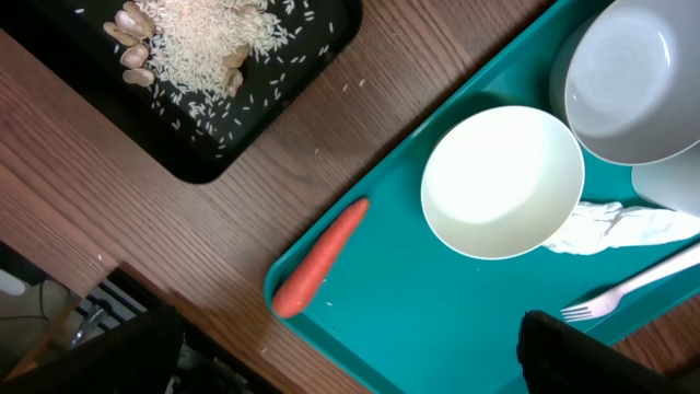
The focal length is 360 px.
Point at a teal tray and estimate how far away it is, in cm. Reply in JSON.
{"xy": [417, 327], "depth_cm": 36.4}
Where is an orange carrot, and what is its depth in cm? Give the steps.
Position in the image: (295, 294)
Edge pixels: (279, 314), (368, 202)
Apparent size = √((368 - 279)² + (314 - 202)²) = 143 px
True size ≈ 13.1 cm
Distance from the camera = focal length · true size / apparent size = 360 · 13.1 / 143 = 33.0 cm
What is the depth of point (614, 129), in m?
0.287
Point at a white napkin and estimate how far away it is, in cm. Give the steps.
Position in the image: (604, 226)
Edge pixels: (620, 246), (622, 205)
Apparent size = √((622 - 620)² + (246 - 205)²) = 41 px
True size ≈ 3.7 cm
Distance from the camera = focal length · true size / apparent size = 360 · 3.7 / 41 = 32.5 cm
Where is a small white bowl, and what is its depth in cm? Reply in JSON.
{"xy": [501, 186], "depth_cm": 30.2}
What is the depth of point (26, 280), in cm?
83.3
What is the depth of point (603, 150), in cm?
27.2
